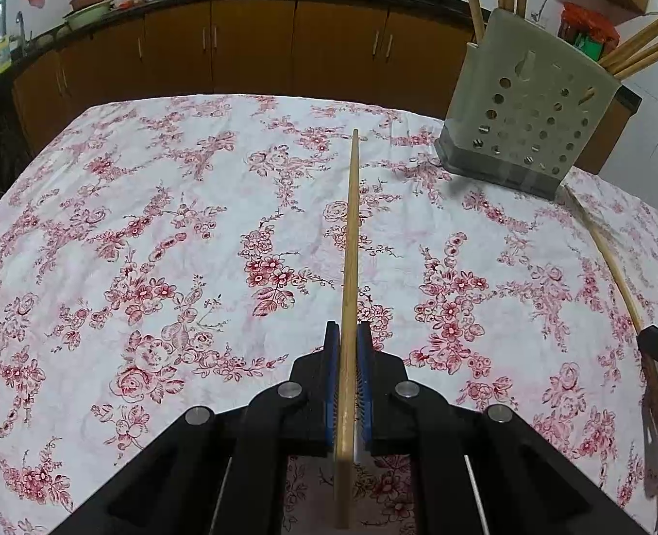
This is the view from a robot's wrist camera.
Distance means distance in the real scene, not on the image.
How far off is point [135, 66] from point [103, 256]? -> I'd say 159.5 centimetres.
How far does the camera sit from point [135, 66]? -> Looks like 103.0 centimetres.
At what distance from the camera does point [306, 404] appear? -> Roughly 7.7 centimetres from the viewpoint.
